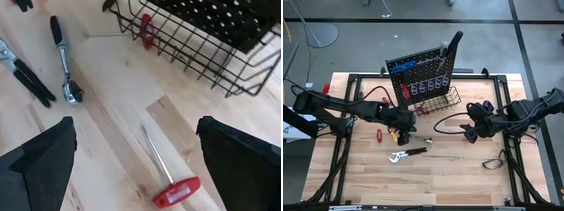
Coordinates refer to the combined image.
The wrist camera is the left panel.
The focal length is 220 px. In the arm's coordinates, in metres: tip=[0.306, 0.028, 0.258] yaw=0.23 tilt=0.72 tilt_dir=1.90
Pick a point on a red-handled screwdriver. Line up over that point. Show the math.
Red-handled screwdriver: pixel (172, 187)
Spot straight below the gripper: (138, 157)
Error right in the picture: about 0.050 m
Error up in the picture: about -0.042 m
Picture right, in the arm's axes = (cos(yaw), sin(yaw)) = (cos(0.23), sin(0.23)) = (0.974, 0.228)
Picture up, in the arm's axes = (-sin(yaw), cos(yaw)) = (-0.228, 0.974)
Move = error right * picture right + error up * picture up = 0.050 * (0.974, 0.228) + (-0.042) * (-0.228, 0.974) = (0.058, -0.030) m
New position = tip + move = (0.306, 0.028) + (0.058, -0.030) = (0.364, -0.002) m
Distance to move = sqrt(0.058^2 + (-0.030)^2) = 0.065 m
Lined up already (within 0.02 m)? 0.065 >= 0.02, so no
